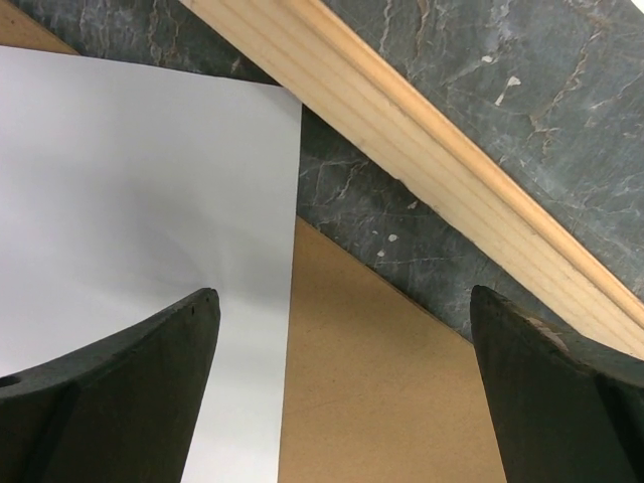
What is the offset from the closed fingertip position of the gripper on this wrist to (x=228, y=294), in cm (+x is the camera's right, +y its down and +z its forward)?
(-4.1, 0.0, 1.4)

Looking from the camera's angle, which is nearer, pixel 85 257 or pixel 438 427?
pixel 85 257

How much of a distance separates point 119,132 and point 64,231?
4.5 cm

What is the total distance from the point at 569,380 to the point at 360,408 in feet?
0.400

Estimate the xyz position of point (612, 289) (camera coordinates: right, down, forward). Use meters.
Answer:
(0.101, 0.017, 0.145)

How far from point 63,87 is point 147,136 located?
0.085ft

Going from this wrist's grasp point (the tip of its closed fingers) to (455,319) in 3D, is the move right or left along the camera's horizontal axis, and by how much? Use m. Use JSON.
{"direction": "right", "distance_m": 0.044}

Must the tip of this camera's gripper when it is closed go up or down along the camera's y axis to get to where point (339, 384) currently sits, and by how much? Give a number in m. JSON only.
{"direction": "down", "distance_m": 0.041}

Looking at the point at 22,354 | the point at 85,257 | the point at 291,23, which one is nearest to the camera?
the point at 291,23

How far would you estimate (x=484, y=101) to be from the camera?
4.91 inches

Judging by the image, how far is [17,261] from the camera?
0.162 meters

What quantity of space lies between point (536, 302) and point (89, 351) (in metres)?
0.145

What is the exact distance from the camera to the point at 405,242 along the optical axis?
0.150m

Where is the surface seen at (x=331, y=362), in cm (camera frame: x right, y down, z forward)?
(0.4, 4.9, 17.6)

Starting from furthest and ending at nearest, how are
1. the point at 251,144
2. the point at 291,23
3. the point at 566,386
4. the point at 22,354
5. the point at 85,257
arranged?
the point at 22,354, the point at 85,257, the point at 251,144, the point at 291,23, the point at 566,386

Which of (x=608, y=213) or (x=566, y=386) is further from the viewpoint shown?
(x=608, y=213)

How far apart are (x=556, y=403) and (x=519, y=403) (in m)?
0.021

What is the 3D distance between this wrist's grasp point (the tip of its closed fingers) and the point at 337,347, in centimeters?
3.2

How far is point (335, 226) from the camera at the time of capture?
0.489ft

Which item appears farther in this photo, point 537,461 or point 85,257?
point 85,257

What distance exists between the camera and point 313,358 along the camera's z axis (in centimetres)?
17.6

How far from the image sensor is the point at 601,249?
146 millimetres

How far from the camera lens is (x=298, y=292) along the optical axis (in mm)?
160

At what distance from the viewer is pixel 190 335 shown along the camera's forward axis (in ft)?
0.401

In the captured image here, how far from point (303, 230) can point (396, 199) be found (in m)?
0.033

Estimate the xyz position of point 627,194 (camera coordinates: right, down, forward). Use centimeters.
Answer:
(10.0, -1.5, 13.5)

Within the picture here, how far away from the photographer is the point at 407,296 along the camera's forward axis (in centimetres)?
15.9
